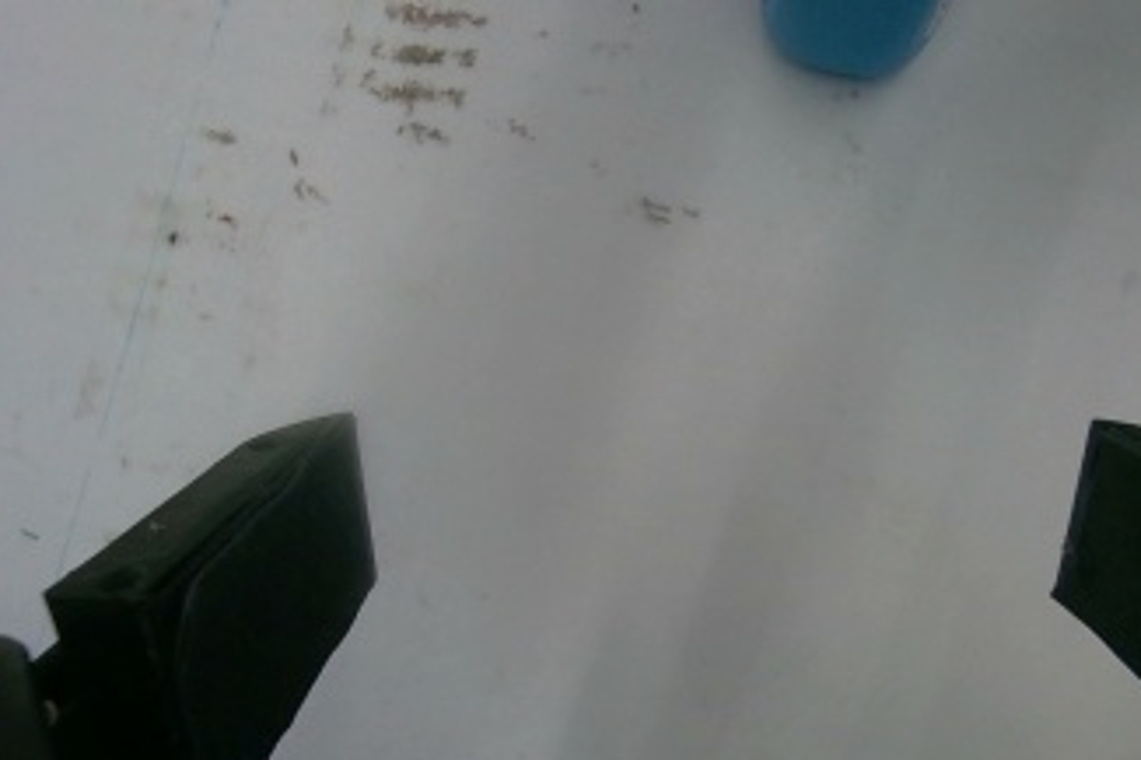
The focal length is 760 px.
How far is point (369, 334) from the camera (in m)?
0.209
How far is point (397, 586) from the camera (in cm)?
20.6
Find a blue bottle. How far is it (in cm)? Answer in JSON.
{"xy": [855, 40], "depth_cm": 18.4}
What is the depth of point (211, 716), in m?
0.064
